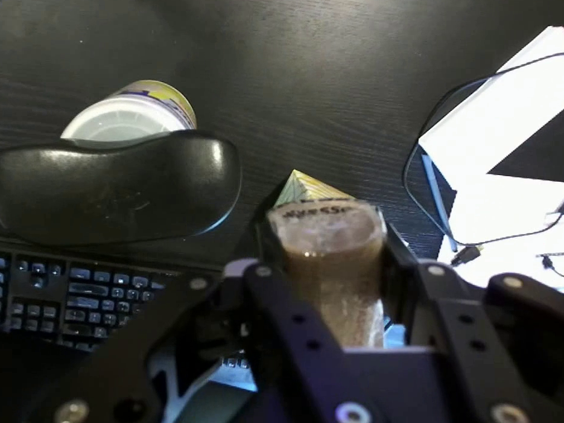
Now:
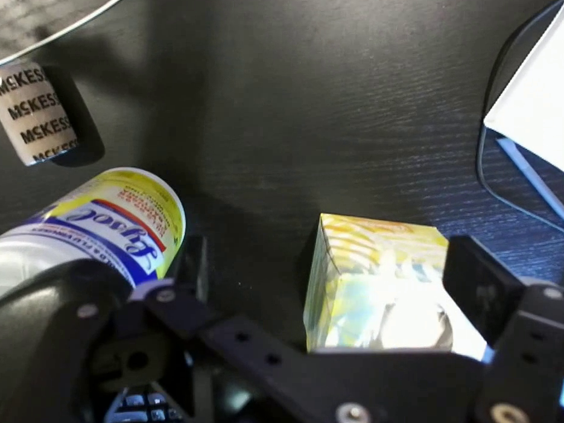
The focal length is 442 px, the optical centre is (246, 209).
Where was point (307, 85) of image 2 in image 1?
[317, 72]
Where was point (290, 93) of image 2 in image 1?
[303, 74]
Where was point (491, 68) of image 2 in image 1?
[434, 106]
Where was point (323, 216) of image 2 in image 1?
[295, 171]
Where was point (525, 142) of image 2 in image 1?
[437, 163]
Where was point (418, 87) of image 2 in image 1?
[387, 102]
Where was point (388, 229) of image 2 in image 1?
[338, 193]
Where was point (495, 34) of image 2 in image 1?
[443, 84]
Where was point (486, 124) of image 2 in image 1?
[419, 142]
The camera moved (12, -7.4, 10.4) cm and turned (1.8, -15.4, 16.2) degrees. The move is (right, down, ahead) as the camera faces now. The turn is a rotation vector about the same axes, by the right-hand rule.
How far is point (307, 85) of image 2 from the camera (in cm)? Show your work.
Same point in image 1: (317, 72)
Lens distortion: small
Without the rotation = (317, 72) rotated by (-1.8, 15.4, -16.2) degrees = (401, 45)
Shift in x = 401 - 307 = 94 px
Pixels from centre = 401 - 246 = 155 px
Depth = (focal length * move right - pixels from centre * move ahead) / shift = (442 * 12 - 155 * 10.4) / 94 = (5304 - 1612) / 94 = 3692 / 94 = 39.3 cm
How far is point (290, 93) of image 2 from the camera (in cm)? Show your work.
Same point in image 1: (303, 74)
Lens distortion: small
Without the rotation = (303, 74) rotated by (-1.8, 15.4, -16.2) degrees = (387, 53)
Shift in x = 387 - 290 = 97 px
Pixels from centre = 387 - 246 = 141 px
Depth = (focal length * move right - pixels from centre * move ahead) / shift = (442 * 12 - 141 * 10.4) / 97 = (5304 - 1466.4) / 97 = 3837.6 / 97 = 39.6 cm
